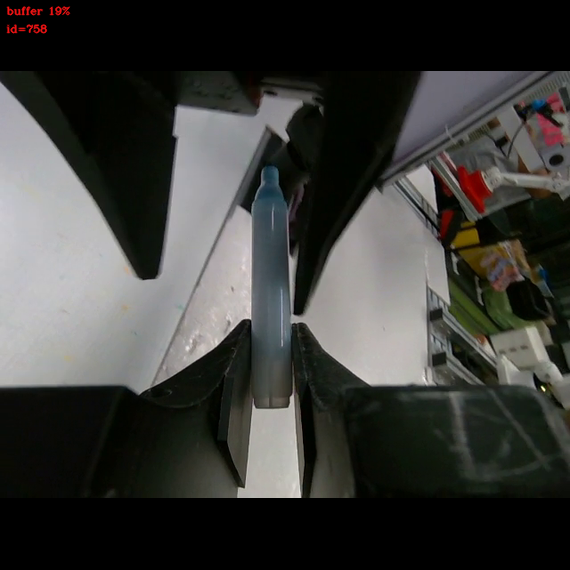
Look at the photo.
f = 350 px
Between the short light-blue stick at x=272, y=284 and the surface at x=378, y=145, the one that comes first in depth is the surface at x=378, y=145.
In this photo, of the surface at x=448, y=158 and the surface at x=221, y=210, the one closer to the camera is the surface at x=221, y=210.
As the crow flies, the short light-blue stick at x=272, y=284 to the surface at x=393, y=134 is 6.2 cm.
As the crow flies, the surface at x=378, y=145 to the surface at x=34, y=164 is 34.7 cm.
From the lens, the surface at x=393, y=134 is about 8.1 cm away.
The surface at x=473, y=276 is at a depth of 344.3 cm.
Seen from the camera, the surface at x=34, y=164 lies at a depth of 31.0 cm.
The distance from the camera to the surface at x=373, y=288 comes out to 66.1 cm.
